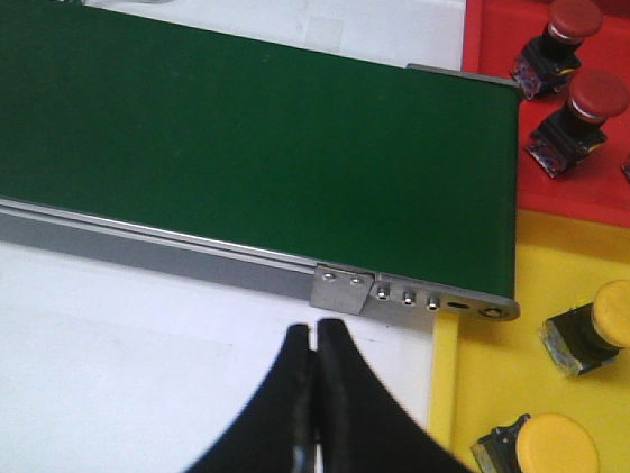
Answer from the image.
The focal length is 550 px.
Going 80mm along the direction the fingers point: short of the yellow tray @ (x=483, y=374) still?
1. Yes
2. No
1. Yes
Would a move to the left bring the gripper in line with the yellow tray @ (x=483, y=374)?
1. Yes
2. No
2. No
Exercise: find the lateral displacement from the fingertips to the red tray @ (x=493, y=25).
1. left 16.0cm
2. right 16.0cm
2. right 16.0cm
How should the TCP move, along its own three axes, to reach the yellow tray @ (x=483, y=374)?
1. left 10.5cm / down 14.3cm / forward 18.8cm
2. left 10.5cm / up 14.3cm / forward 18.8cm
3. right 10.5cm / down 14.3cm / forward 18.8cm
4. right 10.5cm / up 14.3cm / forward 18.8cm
3. right 10.5cm / down 14.3cm / forward 18.8cm
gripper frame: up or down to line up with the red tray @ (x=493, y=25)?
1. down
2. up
2. up
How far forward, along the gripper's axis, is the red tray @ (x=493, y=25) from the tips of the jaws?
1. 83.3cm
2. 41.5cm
2. 41.5cm
